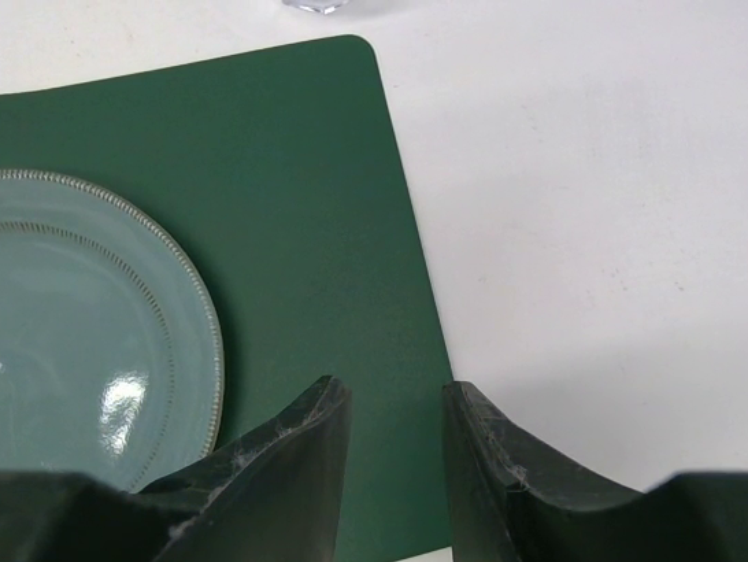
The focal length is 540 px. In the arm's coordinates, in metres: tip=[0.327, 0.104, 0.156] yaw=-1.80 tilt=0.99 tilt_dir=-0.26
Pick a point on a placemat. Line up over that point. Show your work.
Placemat: at (259, 156)
Where the gripper would land: (383, 391)
Gap right in the image ~ -0.073 m
Gap up in the image ~ 0.131 m
Image right, in the arm's axes = (cos(yaw), sin(yaw)) = (cos(-1.80), sin(-1.80)) = (-0.227, -0.974)
Image up, in the arm's axes = (-sin(yaw), cos(yaw)) = (0.974, -0.227)
Move = gap right * image right + gap up * image up = -0.073 * (-0.227, -0.974) + 0.131 * (0.974, -0.227) = (0.144, 0.041) m
Target = tip + move = (0.327, 0.104) + (0.144, 0.041) = (0.471, 0.145) m
Distance to move = sqrt(0.144**2 + 0.041**2) = 0.150 m
Lined up to begin with (within 0.02 m)? 0.150 >= 0.02, so no
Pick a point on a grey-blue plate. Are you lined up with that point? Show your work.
Grey-blue plate: at (97, 359)
Where the gripper would land: (383, 391)
Gap right in the image ~ -0.150 m
Gap up in the image ~ 0.014 m
Image right, in the arm's axes = (cos(yaw), sin(yaw)) = (cos(-1.80), sin(-1.80)) = (-0.227, -0.974)
Image up, in the arm's axes = (-sin(yaw), cos(yaw)) = (0.974, -0.227)
Move = gap right * image right + gap up * image up = -0.150 * (-0.227, -0.974) + 0.014 * (0.974, -0.227) = (0.048, 0.143) m
Target = tip + move = (0.327, 0.104) + (0.048, 0.143) = (0.375, 0.247) m
Distance to move = sqrt(0.048**2 + 0.143**2) = 0.151 m
Lined up (within 0.02 m)? 0.151 >= 0.02, so no
